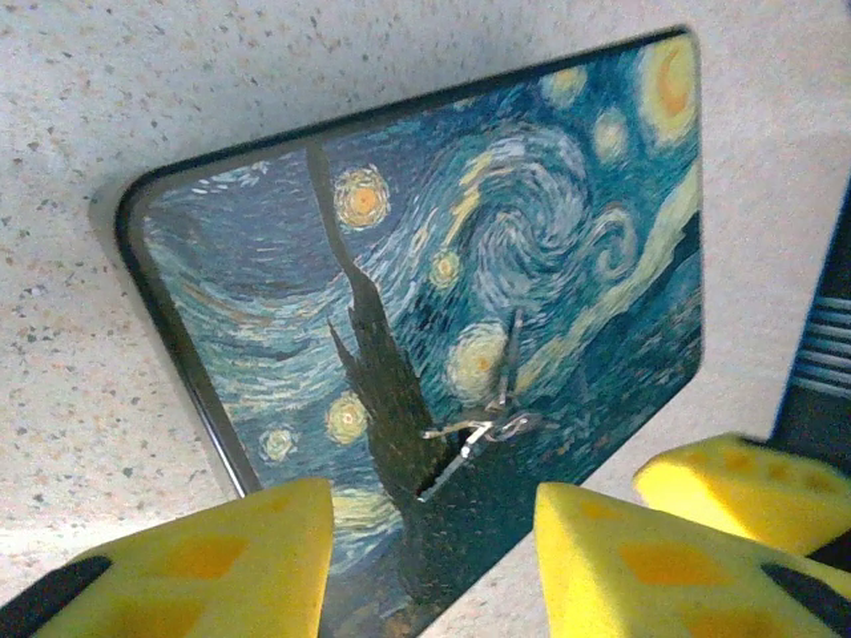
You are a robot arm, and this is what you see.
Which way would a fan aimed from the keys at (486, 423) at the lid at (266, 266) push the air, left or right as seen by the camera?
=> left
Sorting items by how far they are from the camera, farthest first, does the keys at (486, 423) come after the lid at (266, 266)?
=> no
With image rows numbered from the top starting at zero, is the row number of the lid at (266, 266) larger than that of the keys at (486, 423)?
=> no
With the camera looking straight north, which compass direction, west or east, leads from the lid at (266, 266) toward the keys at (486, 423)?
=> east
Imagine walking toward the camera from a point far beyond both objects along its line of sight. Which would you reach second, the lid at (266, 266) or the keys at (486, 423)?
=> the lid
